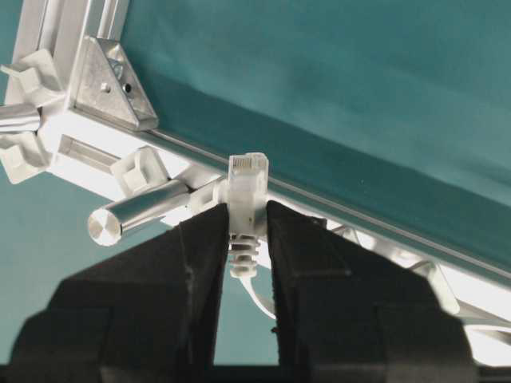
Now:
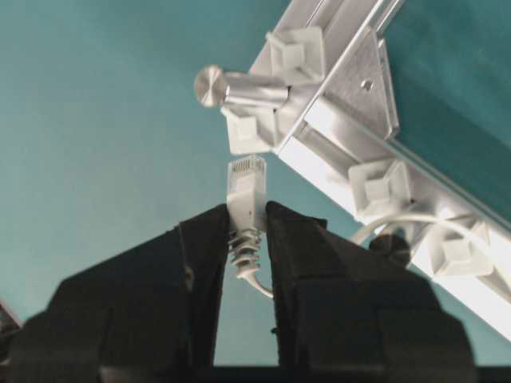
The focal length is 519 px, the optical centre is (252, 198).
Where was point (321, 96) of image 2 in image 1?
[71, 109]
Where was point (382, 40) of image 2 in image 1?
[118, 43]
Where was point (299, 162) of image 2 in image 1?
[72, 173]
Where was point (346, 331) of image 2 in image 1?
on the gripper
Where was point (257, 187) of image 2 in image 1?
moved
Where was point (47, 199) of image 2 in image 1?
out of view
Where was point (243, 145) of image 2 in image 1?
[17, 174]
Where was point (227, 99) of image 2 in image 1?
out of view
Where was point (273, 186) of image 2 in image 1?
[81, 203]
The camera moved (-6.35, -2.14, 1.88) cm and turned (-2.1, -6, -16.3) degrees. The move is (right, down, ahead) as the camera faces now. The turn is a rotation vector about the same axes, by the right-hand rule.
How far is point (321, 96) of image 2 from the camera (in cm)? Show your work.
Match in image 1: (71, 109)
Lens distortion: small
Corrected for the turn = (71, 109) rotated by (2.1, 6, 16.3) degrees = (162, 53)
Parallax in x = 162 - 321 = -159 px
Pixels from centre = 162 - 252 = -90 px
Depth = (focal length × move right - pixels from centre × move ahead) / parallax = (519 × (-6.35) - (-90) × 1.88) / (-159) = (-3295.65 - (-169.2)) / (-159) = -3126.45 / (-159) = 19.7 cm
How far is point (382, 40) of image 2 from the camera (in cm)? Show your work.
Match in image 1: (118, 43)
Lens distortion: small
Corrected for the turn = (118, 43) rotated by (2.1, 6, 16.3) degrees = (224, 1)
Parallax in x = 224 - 382 = -158 px
Pixels from centre = 224 - 252 = -28 px
Depth = (focal length × move right - pixels from centre × move ahead) / parallax = (519 × (-6.35) - (-28) × 1.88) / (-158) = (-3295.65 - (-52.64)) / (-158) = -3243.01 / (-158) = 20.5 cm
